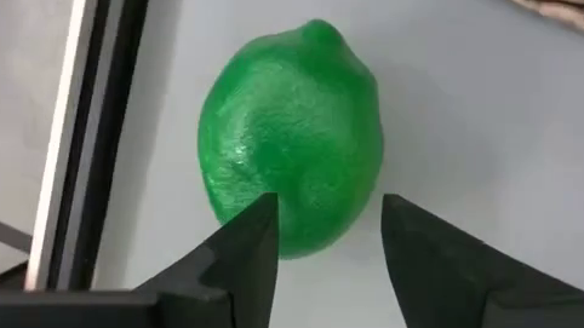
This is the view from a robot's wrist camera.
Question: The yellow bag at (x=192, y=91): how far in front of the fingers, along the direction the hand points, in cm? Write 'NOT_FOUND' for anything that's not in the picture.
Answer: NOT_FOUND

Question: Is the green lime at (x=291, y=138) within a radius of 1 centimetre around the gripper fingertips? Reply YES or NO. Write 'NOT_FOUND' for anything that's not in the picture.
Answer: NO

